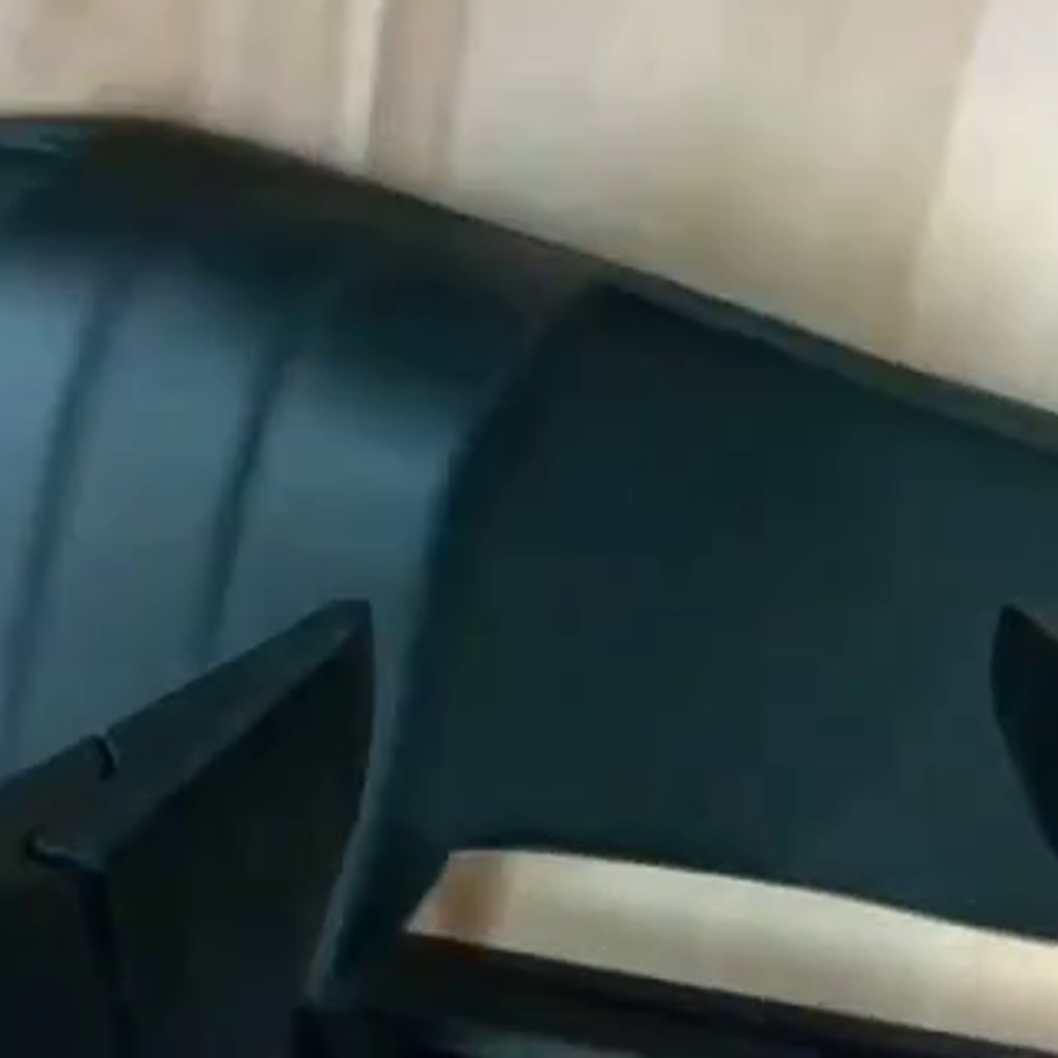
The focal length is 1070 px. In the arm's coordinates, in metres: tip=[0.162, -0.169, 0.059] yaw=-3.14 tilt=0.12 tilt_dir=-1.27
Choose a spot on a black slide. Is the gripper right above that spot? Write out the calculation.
Black slide: at (538, 532)
Going straight down, the gripper lands at: (694, 517)
Error right in the image ≈ -0.022 m
Error up in the image ≈ 0.000 m
Image right, in the arm's axes = (cos(yaw), sin(yaw)) = (cos(-3.14), sin(-3.14)) = (-1.000, -0.002)
Image up, in the arm's axes = (-sin(yaw), cos(yaw)) = (0.002, -1.000)
Move = error right × image right + error up × image up = -0.022 × (-1.000, -0.002) + 0.000 × (0.002, -1.000) = (0.022, 0.000) m
Target = tip + move = (0.162, -0.169) + (0.022, 0.000) = (0.184, -0.169) m
Distance to move = √(0.022² + 0.000²) = 0.022 m
Lined up (within 0.02 m)? 0.022 ≥ 0.02, so no
